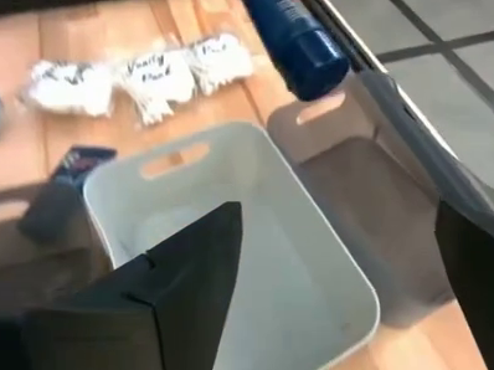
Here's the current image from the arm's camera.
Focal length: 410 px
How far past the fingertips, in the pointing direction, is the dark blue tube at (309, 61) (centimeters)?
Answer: 4.8 cm.
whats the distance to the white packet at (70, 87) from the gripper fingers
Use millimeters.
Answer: 404 mm.
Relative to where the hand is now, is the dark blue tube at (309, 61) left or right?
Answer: Left.
